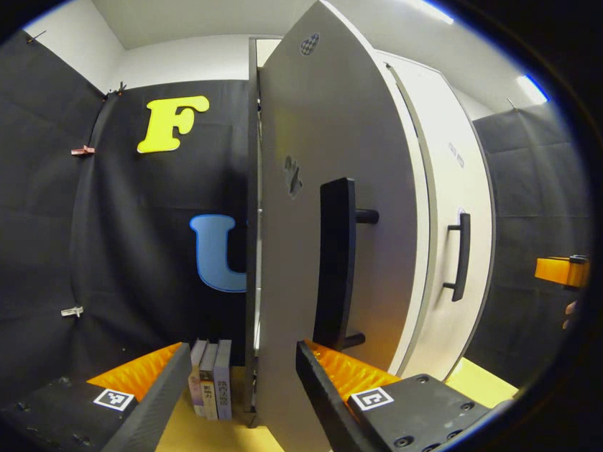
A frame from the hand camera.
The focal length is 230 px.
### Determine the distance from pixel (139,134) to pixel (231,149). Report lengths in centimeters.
Just about 41.2 centimeters.

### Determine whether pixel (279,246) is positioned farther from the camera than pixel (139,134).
No

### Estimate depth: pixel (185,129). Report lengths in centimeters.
Estimated at 78.7 centimeters.

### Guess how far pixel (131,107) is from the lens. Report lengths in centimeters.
Maybe 69.5 centimeters.

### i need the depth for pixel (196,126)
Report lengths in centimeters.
Estimated at 80.4 centimeters.

